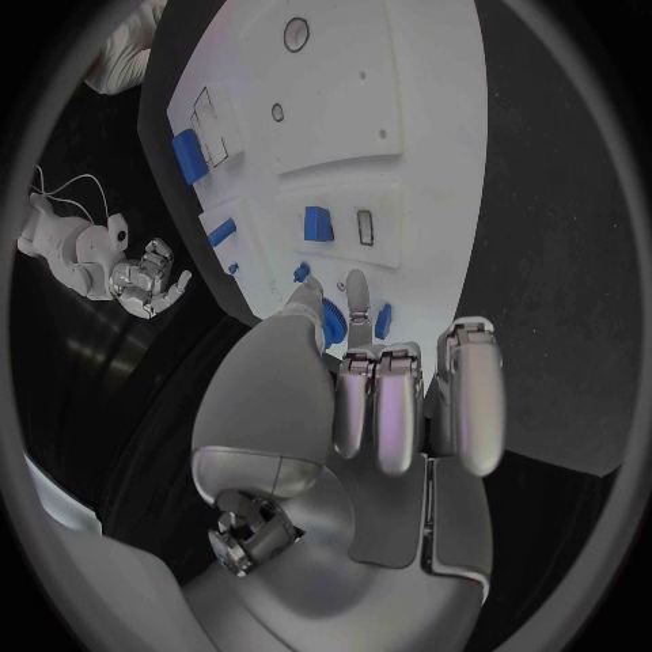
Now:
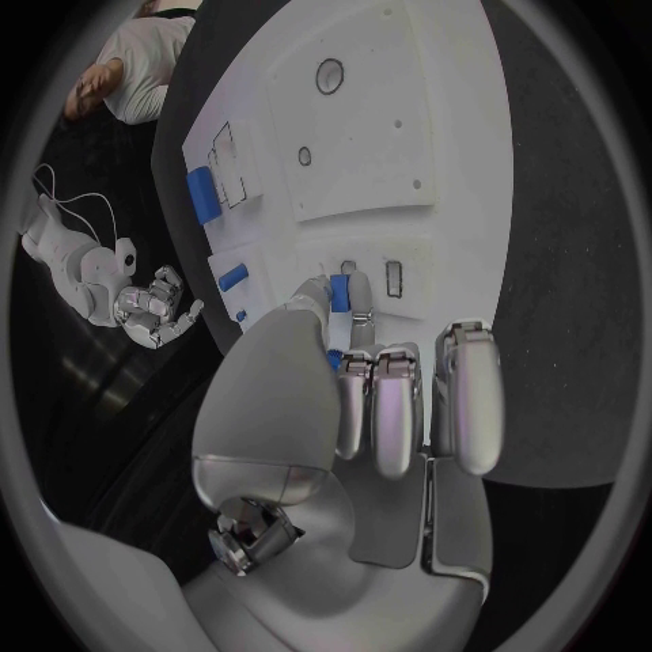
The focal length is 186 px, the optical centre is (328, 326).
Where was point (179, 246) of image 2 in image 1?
[172, 207]
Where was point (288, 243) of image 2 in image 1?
[270, 196]
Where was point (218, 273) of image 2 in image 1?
[209, 229]
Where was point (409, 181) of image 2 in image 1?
[375, 131]
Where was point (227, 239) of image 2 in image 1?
[215, 196]
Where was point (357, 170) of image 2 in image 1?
[326, 123]
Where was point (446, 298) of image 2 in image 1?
[418, 248]
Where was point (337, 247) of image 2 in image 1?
[312, 198]
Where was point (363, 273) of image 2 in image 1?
[337, 223]
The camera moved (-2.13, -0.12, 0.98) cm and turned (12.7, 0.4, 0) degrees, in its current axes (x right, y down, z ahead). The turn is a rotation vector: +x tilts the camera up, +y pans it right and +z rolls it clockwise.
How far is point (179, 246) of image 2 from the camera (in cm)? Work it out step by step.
Same point in image 1: (172, 207)
Lens distortion: too large to triangulate
Depth ≈ 38.0 cm
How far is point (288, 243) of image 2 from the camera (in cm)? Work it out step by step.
Same point in image 1: (270, 196)
Lens distortion: too large to triangulate
Depth ≈ 18.1 cm
